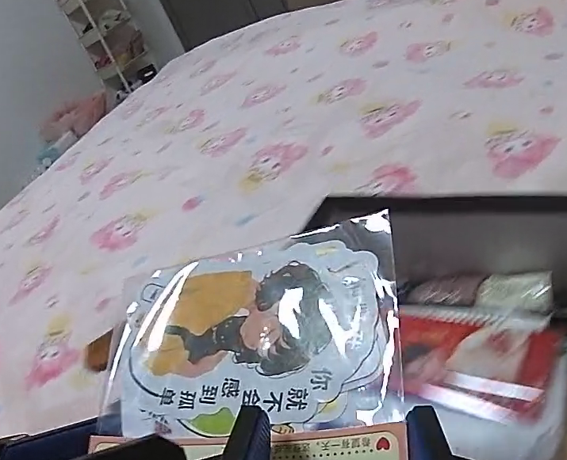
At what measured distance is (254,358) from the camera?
0.457 feet

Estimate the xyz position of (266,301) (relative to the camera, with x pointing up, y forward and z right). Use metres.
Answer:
(-0.021, 0.147, -0.005)

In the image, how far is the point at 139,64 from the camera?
103.48 inches

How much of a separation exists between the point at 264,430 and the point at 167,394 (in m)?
0.052

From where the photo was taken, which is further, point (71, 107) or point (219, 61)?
point (71, 107)

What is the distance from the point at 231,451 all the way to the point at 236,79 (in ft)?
3.229

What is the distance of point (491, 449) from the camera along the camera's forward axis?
0.198 meters

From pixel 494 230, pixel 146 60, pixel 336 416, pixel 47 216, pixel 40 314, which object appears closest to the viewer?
pixel 336 416

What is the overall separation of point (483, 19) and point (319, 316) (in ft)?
2.701

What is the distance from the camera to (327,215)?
353mm

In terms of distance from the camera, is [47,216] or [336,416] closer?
[336,416]

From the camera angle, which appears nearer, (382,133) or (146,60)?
(382,133)

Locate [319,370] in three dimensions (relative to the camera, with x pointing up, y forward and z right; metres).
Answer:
(-0.038, 0.127, 0.009)

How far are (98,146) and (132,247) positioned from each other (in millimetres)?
572

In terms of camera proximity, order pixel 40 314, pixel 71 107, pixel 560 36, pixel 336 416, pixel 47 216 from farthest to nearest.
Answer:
pixel 71 107 > pixel 47 216 > pixel 560 36 > pixel 40 314 > pixel 336 416

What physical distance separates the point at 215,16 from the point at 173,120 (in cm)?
214.7

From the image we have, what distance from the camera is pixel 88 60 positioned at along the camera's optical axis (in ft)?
8.190

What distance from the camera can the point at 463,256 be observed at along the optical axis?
321 millimetres

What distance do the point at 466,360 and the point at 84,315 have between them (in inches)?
17.32

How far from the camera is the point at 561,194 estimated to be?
0.258 metres

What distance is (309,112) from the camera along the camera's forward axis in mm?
729

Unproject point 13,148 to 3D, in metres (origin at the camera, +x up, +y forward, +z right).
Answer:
(0.448, 2.198, -1.370)

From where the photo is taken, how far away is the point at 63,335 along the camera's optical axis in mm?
529
